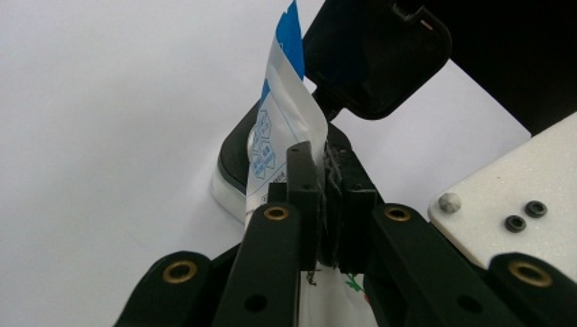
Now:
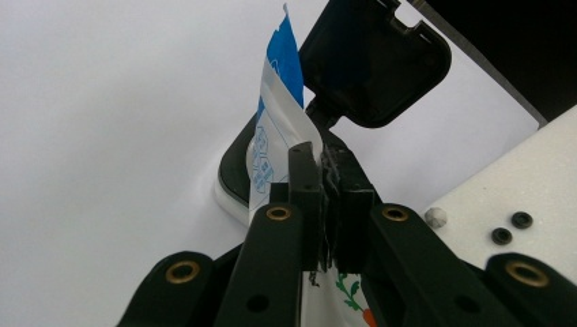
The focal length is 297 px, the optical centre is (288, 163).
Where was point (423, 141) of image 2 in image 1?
[420, 145]
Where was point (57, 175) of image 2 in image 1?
[51, 165]
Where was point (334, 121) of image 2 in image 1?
[335, 114]
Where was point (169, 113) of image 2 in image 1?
[168, 109]
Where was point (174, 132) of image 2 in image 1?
[173, 128]
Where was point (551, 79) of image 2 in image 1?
[539, 95]
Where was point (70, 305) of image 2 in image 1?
[55, 302]
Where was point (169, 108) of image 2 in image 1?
[168, 104]
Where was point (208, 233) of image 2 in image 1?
[205, 230]
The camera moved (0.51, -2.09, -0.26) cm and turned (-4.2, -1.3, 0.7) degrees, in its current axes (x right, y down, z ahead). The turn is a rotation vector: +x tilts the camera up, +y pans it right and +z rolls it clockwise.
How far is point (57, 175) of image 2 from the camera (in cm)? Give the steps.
Match in image 1: (51, 165)
Lens distortion: small
Corrected for the turn = (51, 165) rotated by (4.2, 1.3, -0.7) degrees = (61, 146)
Parallax in y = 146 - 175 = -29 px
Pixels from centre = 146 - 163 = -17 px
Depth = (focal length * move down - pixels from centre * move ahead) / parallax = (297 * (-2.09) - (-17) * (-0.26)) / (-29) = (-620.73 - 4.42) / (-29) = -625.15 / (-29) = 21.6 cm
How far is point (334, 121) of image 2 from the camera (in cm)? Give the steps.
Match in image 1: (335, 114)
Lens distortion: small
Corrected for the turn = (335, 114) rotated by (4.2, 1.3, -0.7) degrees = (342, 90)
Parallax in y = 90 - 121 = -31 px
Pixels from centre = 90 - 163 = -73 px
Depth = (focal length * move down - pixels from centre * move ahead) / parallax = (297 * (-2.09) - (-73) * (-0.26)) / (-31) = (-620.73 - 18.98) / (-31) = -639.71 / (-31) = 20.6 cm
